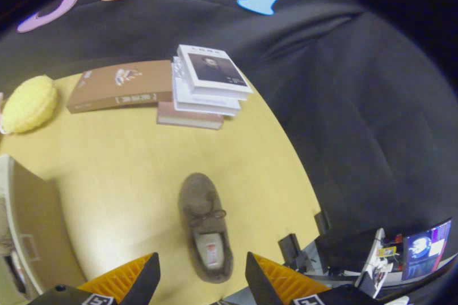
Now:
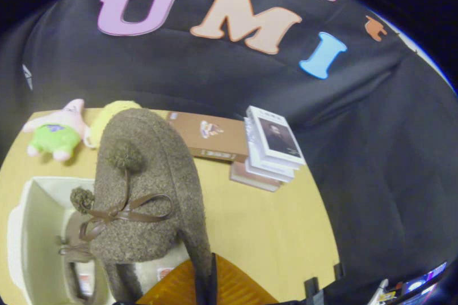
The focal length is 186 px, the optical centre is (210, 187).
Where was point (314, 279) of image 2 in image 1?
[291, 237]
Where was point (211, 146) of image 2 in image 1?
[126, 91]
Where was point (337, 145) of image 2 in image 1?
[300, 81]
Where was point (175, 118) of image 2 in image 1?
[89, 76]
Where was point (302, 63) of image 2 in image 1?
[240, 1]
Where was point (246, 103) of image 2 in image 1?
[180, 46]
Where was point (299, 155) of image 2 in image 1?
[245, 84]
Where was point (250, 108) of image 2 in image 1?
[180, 47]
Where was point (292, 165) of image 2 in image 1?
[236, 95]
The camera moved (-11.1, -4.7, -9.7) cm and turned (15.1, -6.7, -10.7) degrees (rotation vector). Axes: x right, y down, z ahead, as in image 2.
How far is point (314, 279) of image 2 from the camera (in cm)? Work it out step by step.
Match in image 1: (291, 237)
Lens distortion: too large to triangulate
Estimated depth ≈ 43.9 cm
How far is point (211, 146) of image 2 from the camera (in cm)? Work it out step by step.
Match in image 1: (126, 91)
Lens distortion: too large to triangulate
Estimated depth ≈ 52.0 cm
